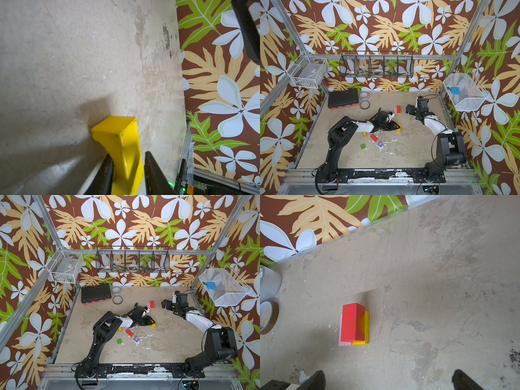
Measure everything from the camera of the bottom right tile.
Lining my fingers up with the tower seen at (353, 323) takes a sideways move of 2.2 inches left.
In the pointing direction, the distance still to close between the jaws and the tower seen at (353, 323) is 4.7 inches.
